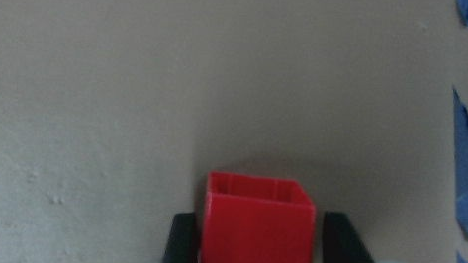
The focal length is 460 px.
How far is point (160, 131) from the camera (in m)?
0.160
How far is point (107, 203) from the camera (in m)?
0.160
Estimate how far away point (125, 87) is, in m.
0.160
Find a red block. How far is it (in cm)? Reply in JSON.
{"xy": [257, 237], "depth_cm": 12.7}
